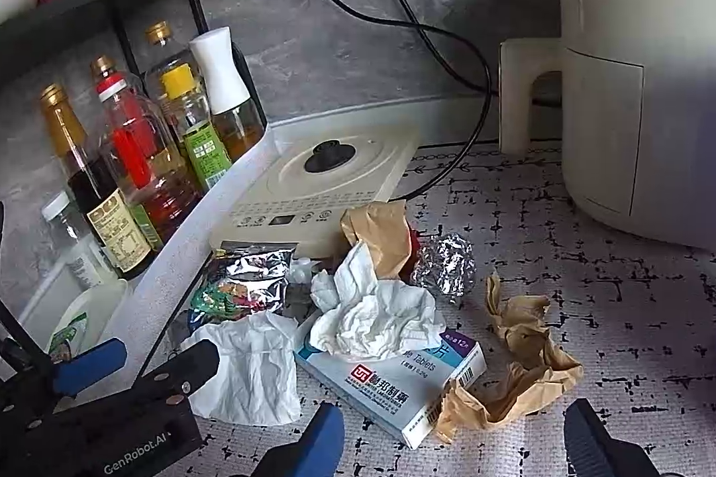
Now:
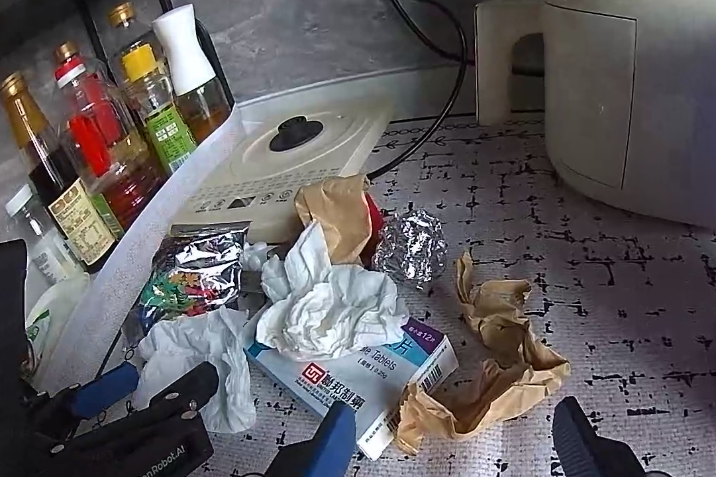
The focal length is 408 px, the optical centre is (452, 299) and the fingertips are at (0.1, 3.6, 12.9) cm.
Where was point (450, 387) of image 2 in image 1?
[480, 388]
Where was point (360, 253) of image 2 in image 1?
[400, 270]
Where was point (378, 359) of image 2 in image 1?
[419, 361]
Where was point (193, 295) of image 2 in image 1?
[240, 305]
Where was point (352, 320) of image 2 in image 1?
[398, 327]
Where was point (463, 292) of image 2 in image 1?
[492, 305]
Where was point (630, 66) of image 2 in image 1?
[637, 104]
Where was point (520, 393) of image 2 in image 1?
[541, 390]
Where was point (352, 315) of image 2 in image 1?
[396, 323]
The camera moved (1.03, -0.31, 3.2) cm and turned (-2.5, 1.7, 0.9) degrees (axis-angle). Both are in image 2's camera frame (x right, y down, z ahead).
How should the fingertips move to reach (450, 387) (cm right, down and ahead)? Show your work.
Same point in image 1: (480, 388)
Lens distortion: small
With the camera's turn undone = (480, 388) rotated by (2.5, -1.7, -0.9) degrees = (469, 369)
Parallax in x = 469 − 450 = 19 px
Pixels from centre = 469 − 452 = 17 px
Depth = (focal length × move right − pixels from centre × move ahead) ÷ parallax = (408 × 1.03 − 17 × 3.2) ÷ 19 = (420.24 − 54.4) ÷ 19 = 365.84 ÷ 19 = 19.3 cm
Right of the camera = (x − centre x) × depth ÷ focal length = (450 − 452) × 19.3 ÷ 408 = -0.1 cm
Down from the camera = (y − centre y) × depth ÷ focal length = (387 − 299) × 19.3 ÷ 408 = 4.2 cm
Offset = (right, down, depth) − fingertips = (-0.1, 4.2, 19.3) − (0.1, 3.6, 12.9) = (-0.2, 0.6, 6.4) cm
Between the fingers? no
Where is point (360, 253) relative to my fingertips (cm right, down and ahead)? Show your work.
Same point in image 1: (400, 270)
Lens distortion: small
With the camera's turn undone = (400, 270) rotated by (2.5, -1.7, -0.9) degrees = (387, 253)
Parallax in x = 387 − 360 = 27 px
Pixels from centre = 387 − 452 = -65 px
Depth = (focal length × move right − pixels from centre × move ahead) ÷ parallax = (408 × 1.03 − (-65) × 3.2) ÷ 27 = (420.24 − (-208)) ÷ 27 = 628.24 ÷ 27 = 23.3 cm
Right of the camera = (x − centre x) × depth ÷ focal length = (360 − 452) × 23.3 ÷ 408 = -5.3 cm
Down from the camera = (y − centre y) × depth ÷ focal length = (253 − 299) × 23.3 ÷ 408 = -2.6 cm
Offset = (right, down, depth) − fingertips = (-5.3, -2.6, 23.3) − (0.1, 3.6, 12.9) = (-5.4, -6.2, 10.4) cm
Between the fingers? no
